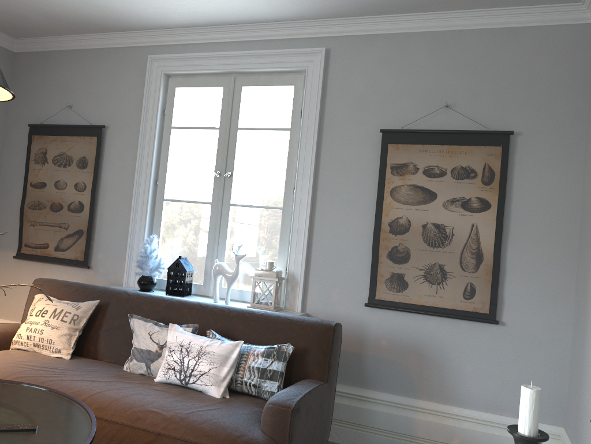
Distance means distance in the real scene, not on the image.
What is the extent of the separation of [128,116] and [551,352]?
337 centimetres

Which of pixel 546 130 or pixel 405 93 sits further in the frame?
pixel 405 93

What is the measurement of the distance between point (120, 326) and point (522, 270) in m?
2.42

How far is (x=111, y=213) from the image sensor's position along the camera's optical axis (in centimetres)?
401

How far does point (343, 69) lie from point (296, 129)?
0.51 metres

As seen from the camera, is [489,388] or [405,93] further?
[405,93]

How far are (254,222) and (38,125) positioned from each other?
6.94ft

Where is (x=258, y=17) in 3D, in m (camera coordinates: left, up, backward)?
(0.25, 1.37, -3.50)

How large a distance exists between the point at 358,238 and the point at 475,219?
73 centimetres

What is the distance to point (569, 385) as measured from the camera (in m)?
2.83

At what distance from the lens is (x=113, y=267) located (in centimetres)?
396

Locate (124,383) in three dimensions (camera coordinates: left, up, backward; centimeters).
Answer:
(87, -84, -260)

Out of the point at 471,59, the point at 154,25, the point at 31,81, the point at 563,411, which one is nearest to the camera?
the point at 563,411

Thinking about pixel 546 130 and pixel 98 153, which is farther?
pixel 98 153

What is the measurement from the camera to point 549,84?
9.84ft

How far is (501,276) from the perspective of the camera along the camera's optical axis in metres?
3.01

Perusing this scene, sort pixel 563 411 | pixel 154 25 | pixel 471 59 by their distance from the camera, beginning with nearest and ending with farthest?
pixel 563 411
pixel 471 59
pixel 154 25

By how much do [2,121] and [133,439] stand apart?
337 cm

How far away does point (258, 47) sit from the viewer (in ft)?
12.1

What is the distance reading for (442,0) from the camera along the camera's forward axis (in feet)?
9.94

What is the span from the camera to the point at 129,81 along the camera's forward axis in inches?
159

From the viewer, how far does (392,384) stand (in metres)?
3.18

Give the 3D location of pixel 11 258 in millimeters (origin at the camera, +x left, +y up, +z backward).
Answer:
(2399, -338, -4329)
